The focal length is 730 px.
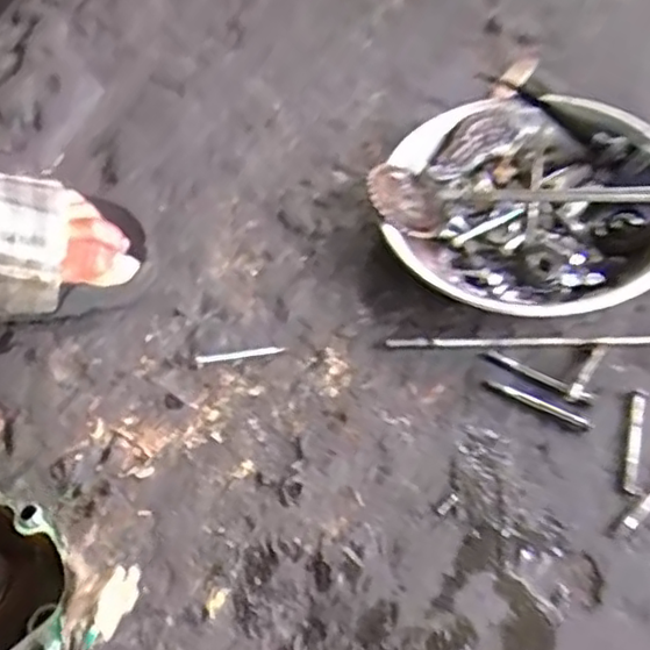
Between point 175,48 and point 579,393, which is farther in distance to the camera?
point 175,48

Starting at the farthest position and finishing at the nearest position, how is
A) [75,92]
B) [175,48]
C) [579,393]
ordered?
[175,48] > [75,92] > [579,393]

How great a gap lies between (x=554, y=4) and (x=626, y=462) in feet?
1.773

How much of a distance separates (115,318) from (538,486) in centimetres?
29.8

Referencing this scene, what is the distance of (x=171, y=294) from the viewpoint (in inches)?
20.30

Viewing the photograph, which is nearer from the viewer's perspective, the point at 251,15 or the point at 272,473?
the point at 272,473

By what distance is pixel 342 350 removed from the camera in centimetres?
47.9

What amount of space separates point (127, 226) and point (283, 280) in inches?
4.60

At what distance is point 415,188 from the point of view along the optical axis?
519mm

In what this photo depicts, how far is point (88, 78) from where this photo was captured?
0.651m

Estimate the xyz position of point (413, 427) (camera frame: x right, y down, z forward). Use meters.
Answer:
(0.054, 0.062, 0.437)

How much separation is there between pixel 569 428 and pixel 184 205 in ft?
1.073

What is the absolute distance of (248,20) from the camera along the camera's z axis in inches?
28.36

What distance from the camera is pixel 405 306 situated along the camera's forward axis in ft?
1.638

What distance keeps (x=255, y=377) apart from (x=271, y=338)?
3.1 centimetres

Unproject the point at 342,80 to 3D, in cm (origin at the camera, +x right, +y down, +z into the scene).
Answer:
(1.6, -22.5, 67.4)

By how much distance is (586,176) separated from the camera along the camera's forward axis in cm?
52.8

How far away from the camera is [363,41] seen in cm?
71.1

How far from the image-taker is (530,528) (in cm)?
38.7

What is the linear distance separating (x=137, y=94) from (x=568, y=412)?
44.8 cm

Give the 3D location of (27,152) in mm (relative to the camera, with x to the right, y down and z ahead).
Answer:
(-242, -140, 607)

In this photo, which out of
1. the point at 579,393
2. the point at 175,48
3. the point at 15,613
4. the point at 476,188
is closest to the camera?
the point at 15,613
